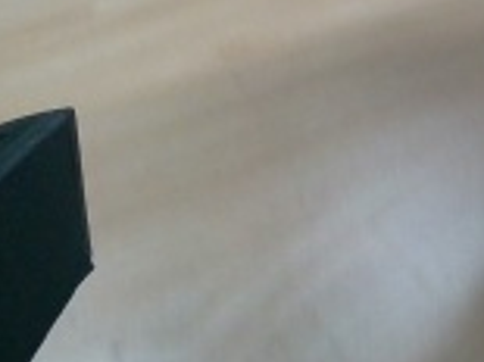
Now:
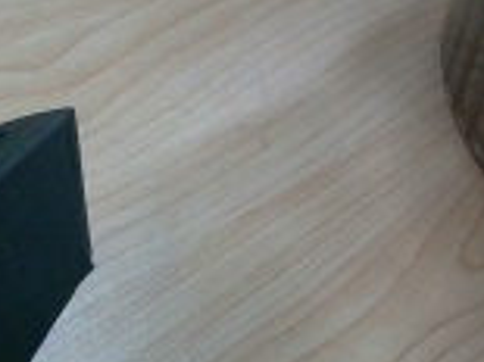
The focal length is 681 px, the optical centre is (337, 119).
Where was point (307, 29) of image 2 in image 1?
[439, 279]
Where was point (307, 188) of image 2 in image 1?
out of view
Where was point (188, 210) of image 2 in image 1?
out of view
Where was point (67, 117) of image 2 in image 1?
on the gripper
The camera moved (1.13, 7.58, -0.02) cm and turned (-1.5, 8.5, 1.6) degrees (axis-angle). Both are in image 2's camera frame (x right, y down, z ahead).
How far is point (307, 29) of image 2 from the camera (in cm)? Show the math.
In image 1: (439, 279)
Lens distortion: small
With the camera's turn undone = (439, 279) rotated by (1.5, -8.5, -1.6) degrees = (341, 257)
Shift in y = 257 - 29 = 228 px
Pixels from centre = 257 - 119 = 138 px
Depth = (focal length * move down - pixels from centre * move ahead) / shift = (681 * 7.58 - 138 * (-0.02)) / 228 = (5161.98 - (-2.76)) / 228 = 5164.74 / 228 = 22.7 cm
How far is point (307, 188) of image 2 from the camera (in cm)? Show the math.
In image 1: out of view, so can't triangulate
Estimated depth ~ 18.0 cm
